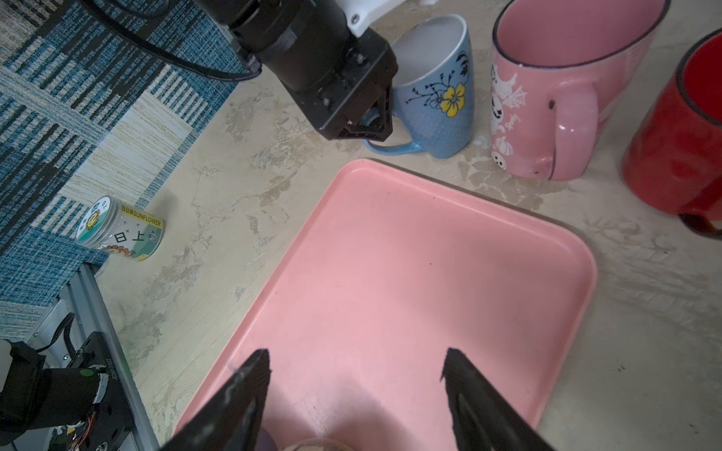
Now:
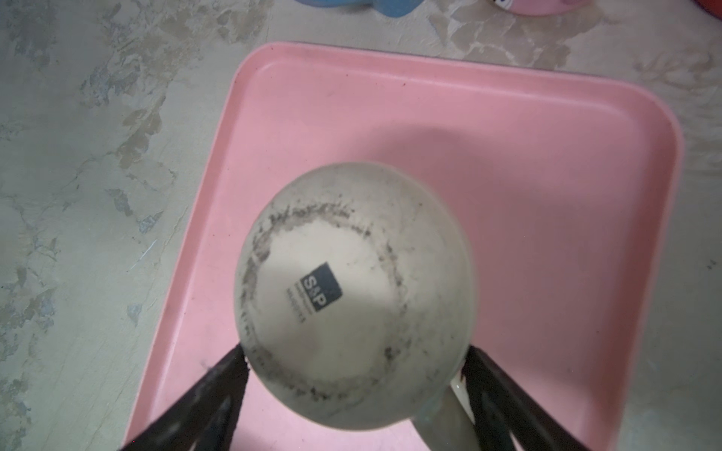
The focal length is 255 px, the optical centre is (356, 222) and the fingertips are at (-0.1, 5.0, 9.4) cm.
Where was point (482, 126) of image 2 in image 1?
[476, 234]
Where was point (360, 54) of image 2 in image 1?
[411, 175]
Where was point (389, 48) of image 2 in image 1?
[431, 175]
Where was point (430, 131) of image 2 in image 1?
[443, 228]
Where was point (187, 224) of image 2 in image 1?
[288, 247]
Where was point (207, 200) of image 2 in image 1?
[302, 236]
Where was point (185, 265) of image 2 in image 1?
[278, 271]
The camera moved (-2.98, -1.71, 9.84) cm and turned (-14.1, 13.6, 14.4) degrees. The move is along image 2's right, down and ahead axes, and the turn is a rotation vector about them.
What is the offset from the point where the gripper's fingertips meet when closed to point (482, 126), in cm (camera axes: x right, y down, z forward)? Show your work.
In image 1: (476, 234)
Lens distortion: small
Without the rotation = (476, 234) rotated by (14.1, -13.6, -14.4) degrees = (403, 151)
Disparity in x = 403 - 482 = -79 px
Pixels from centre = 403 - 356 = 47 px
Depth = (focal length * move right - pixels from centre * move ahead) / disparity = (255 * (-2.98) - 47 * 9.84) / (-79) = (-759.9 - 462.48) / (-79) = -1222.38 / (-79) = 15.5 cm
Right of the camera ~ 7.6 cm
Down from the camera ~ -5.4 cm
From the fingertips = (right, down, depth) - fingertips = (7.6, -5.4, 15.5) - (-0.1, 5.0, 9.4) = (7.7, -10.4, 6.1) cm
Between the fingers? no
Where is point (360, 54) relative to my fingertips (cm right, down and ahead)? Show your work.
In image 1: (411, 175)
Lens distortion: small, but non-square pixels can throw off triangulation
Estimated depth ~ 17.0 cm
Right of the camera ~ 0.3 cm
Down from the camera ~ -10.5 cm
From the fingertips = (right, down, depth) - fingertips = (0.3, -10.5, 17.0) - (-0.1, 5.0, 9.4) = (0.4, -15.5, 7.6) cm
Between the fingers? no
